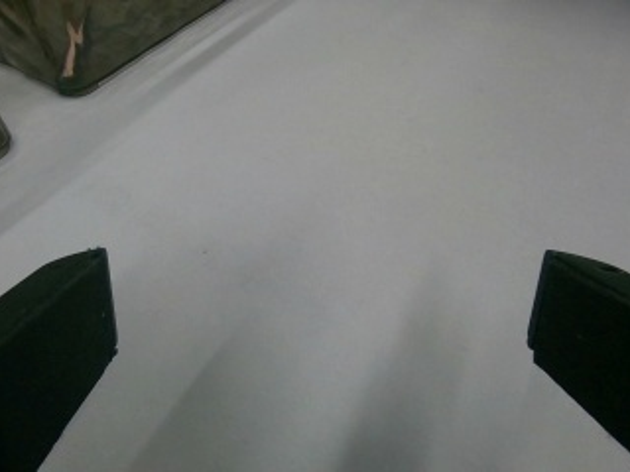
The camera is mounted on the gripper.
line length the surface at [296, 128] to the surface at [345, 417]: 12.3 centimeters
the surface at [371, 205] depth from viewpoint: 17.1 centimeters
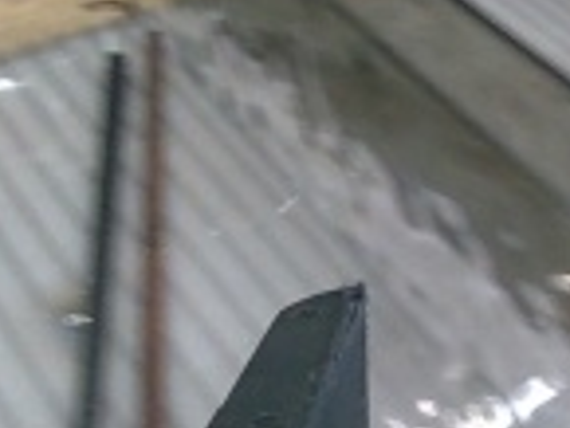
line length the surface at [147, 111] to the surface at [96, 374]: 9.9 centimeters
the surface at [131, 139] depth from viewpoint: 28.5 centimeters
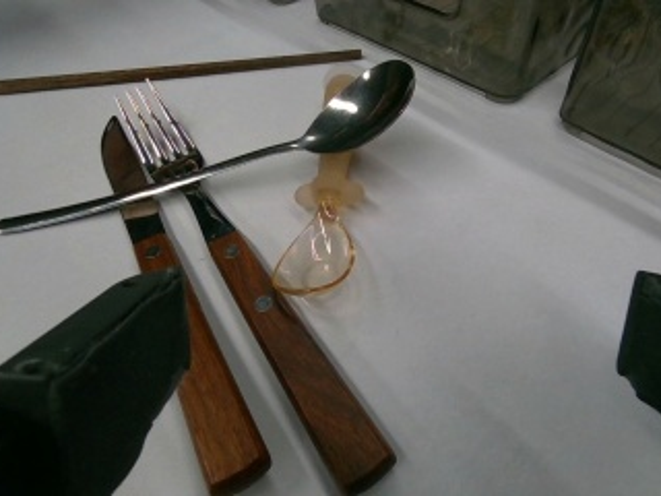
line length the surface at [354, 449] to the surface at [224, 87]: 20.2 centimeters
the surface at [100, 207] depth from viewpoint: 19.2 centimeters
